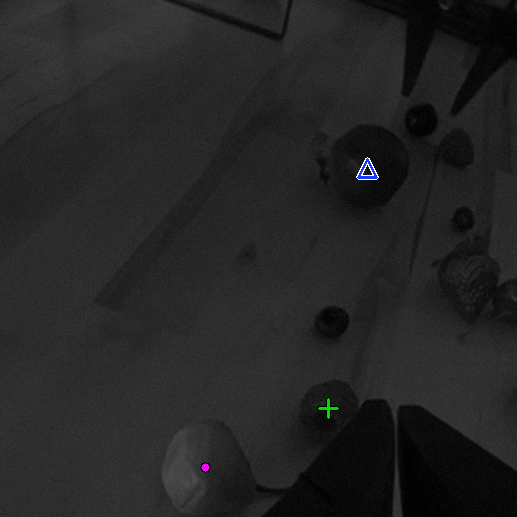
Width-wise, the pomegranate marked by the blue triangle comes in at 5.0 cm.
